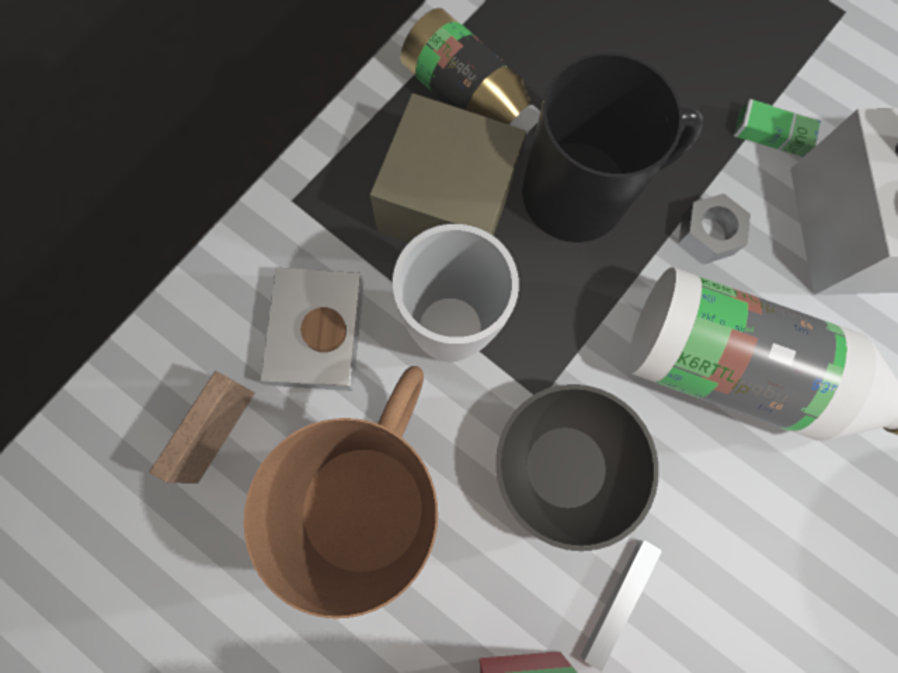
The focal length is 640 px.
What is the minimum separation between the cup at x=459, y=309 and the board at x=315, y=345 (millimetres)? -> 34
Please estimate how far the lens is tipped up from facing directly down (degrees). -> 14
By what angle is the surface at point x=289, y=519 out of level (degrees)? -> 85
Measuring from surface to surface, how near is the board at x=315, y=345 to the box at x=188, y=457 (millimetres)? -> 9
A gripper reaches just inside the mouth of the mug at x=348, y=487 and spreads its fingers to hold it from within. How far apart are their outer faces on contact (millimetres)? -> 87
